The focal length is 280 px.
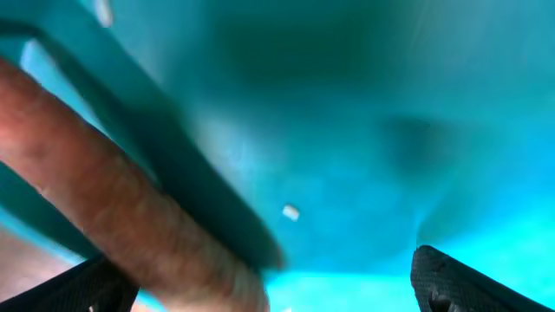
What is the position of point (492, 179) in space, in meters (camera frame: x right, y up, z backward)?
(0.065, -0.007, -0.085)

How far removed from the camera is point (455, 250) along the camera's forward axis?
10.3cm

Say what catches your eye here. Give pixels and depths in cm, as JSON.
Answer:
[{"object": "small crumb", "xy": [290, 212], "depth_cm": 9.4}, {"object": "carrot", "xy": [131, 217], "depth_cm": 6.9}]

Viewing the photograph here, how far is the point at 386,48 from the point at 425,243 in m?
0.073

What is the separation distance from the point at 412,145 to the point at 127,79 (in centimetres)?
7.8

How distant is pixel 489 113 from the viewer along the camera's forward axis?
0.073 metres

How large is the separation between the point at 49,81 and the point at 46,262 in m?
0.087

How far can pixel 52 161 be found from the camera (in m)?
0.060

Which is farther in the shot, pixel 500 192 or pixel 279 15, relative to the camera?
pixel 500 192

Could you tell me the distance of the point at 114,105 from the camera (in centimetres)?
7.5

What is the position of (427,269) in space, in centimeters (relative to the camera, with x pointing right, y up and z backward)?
(4.6, -3.5, -8.6)

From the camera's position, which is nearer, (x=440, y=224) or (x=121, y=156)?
(x=121, y=156)

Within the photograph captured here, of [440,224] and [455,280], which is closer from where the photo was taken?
[455,280]

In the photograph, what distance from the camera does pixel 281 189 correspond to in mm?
89

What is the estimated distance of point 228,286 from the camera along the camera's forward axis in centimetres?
8.7

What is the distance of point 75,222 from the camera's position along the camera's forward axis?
6.7 centimetres

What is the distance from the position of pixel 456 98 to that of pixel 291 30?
4.5 centimetres

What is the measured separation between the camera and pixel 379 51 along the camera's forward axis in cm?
6.6
